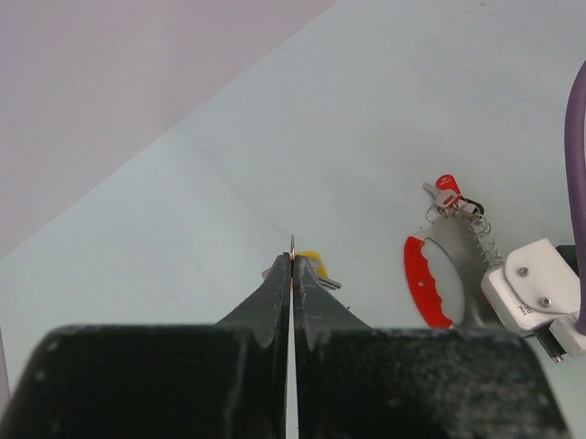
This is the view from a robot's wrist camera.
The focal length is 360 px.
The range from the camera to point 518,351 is 0.03 metres.
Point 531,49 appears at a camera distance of 0.50 metres.
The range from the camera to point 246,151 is 0.57 metres.
